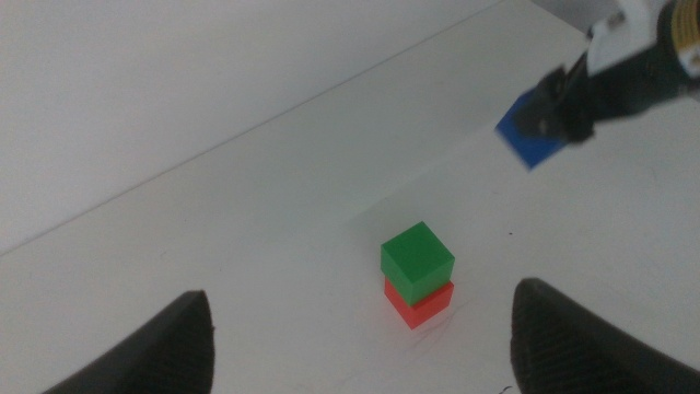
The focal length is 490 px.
depth to the surface at <579, 37> ... 794 mm
the surface at <225, 189> depth (from camera) ... 666 mm
the surface at <161, 177> distance to camera ... 689 mm
the surface at <608, 187>–the surface at <383, 72> distance ... 368 mm
distance from camera to the surface at <383, 72> ... 784 mm
estimated 3D distance, the surface at <161, 177> to the surface at <595, 268> ... 563 mm
